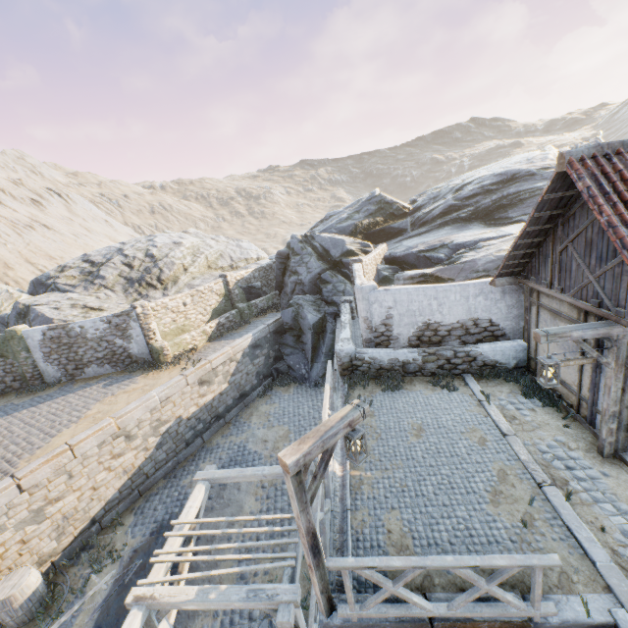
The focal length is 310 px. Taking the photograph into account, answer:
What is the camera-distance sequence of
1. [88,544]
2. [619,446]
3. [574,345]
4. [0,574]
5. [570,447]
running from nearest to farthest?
[619,446] → [570,447] → [574,345] → [0,574] → [88,544]

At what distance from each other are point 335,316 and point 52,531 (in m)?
14.2

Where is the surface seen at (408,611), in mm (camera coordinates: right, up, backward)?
(1363, -4286, -4520)

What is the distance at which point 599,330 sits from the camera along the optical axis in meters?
5.64

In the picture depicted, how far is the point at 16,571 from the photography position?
8.91 metres

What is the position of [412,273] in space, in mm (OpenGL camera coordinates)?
(4735, 1955, -15078)

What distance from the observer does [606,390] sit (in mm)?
6137

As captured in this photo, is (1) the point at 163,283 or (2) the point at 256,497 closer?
(2) the point at 256,497

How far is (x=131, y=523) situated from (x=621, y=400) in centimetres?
1456

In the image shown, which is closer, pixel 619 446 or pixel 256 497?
pixel 619 446

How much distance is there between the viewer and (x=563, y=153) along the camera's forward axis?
5473 mm

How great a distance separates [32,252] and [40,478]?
4589 centimetres

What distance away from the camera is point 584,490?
5.95 metres

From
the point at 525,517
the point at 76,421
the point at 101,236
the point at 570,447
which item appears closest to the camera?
the point at 525,517

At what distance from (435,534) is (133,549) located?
32.2 ft

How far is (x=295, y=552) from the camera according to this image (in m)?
6.01

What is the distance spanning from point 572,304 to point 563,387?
2534 millimetres

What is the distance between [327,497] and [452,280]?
33.2 feet

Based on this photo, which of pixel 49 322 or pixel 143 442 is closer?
pixel 143 442

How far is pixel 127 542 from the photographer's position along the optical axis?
10414 millimetres

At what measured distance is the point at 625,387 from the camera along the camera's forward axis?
19.6 ft

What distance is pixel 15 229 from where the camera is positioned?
44344 millimetres

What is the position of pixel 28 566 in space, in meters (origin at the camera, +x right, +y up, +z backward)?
(-8.16, -7.23, -8.98)
